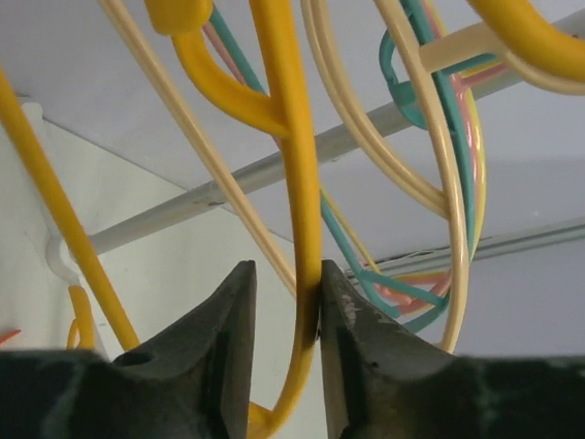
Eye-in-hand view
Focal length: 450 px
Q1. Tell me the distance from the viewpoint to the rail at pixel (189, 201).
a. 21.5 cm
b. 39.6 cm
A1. b

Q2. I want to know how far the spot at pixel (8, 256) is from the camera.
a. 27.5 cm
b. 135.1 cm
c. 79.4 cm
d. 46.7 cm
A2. d

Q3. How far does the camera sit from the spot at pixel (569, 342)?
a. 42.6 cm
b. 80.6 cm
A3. b

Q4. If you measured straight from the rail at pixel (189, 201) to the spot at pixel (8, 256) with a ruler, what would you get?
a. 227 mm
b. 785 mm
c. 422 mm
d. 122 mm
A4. a

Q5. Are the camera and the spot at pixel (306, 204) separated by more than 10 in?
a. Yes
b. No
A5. b

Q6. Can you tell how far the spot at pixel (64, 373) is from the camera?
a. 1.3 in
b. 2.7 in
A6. a

